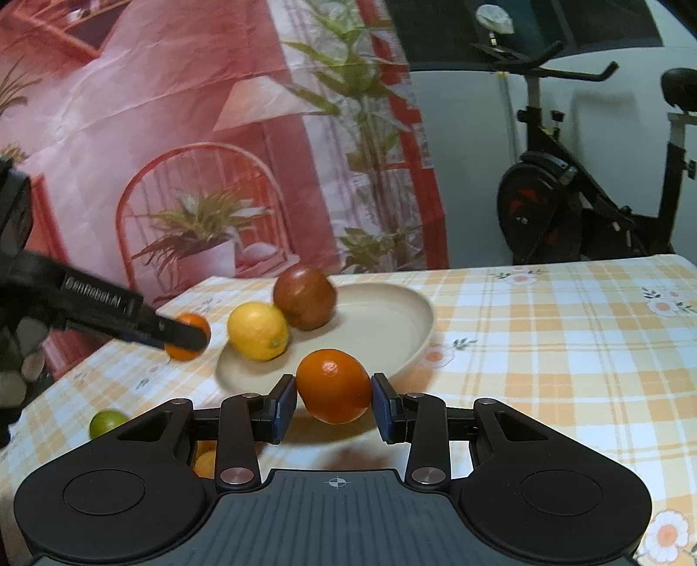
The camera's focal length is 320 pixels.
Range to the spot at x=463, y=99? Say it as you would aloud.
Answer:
One hundred sixteen centimetres.
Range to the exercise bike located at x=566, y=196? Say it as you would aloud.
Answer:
Eighty-six centimetres.
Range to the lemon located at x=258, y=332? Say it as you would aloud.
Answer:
Twenty-eight centimetres.
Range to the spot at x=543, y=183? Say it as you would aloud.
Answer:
Ninety-three centimetres.
